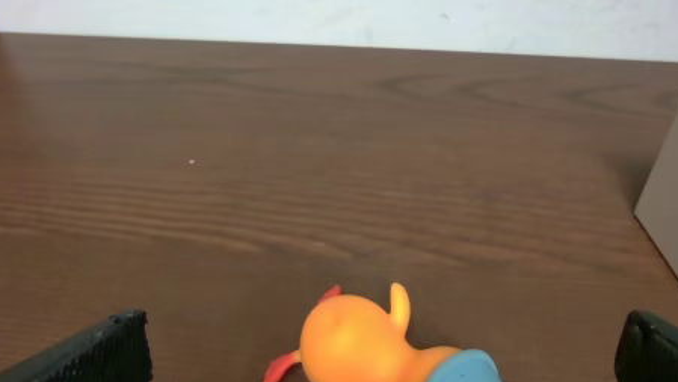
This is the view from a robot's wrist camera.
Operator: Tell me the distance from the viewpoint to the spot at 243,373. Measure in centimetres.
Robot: It's 26.9 cm away.
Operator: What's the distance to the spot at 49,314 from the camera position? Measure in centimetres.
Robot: The camera is 30.5 cm from the spot at 49,314.
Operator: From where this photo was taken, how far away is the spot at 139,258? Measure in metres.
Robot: Somewhere near 0.337 m.
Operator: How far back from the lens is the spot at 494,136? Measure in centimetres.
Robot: 43.8 cm, roughly.
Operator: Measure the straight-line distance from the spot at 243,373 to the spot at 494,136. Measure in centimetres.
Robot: approx 29.5 cm
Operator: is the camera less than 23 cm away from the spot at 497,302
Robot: No.
